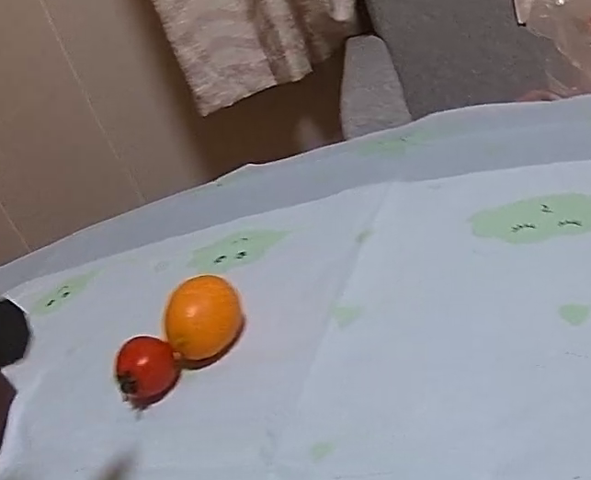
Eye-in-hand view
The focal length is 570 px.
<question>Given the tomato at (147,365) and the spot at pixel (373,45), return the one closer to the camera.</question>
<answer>the tomato at (147,365)</answer>
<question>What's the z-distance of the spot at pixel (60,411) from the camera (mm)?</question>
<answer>~278mm</answer>
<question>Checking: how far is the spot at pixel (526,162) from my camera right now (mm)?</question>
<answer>~306mm</answer>
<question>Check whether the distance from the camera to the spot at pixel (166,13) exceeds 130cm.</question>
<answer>nope</answer>
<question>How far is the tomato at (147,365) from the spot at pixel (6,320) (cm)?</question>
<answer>~10.1cm</answer>
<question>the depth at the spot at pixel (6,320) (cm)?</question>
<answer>~14.9cm</answer>
